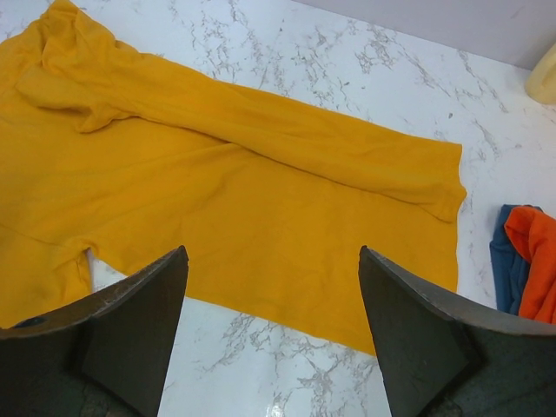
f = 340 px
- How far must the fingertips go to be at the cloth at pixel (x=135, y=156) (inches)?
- 12.3 in away.
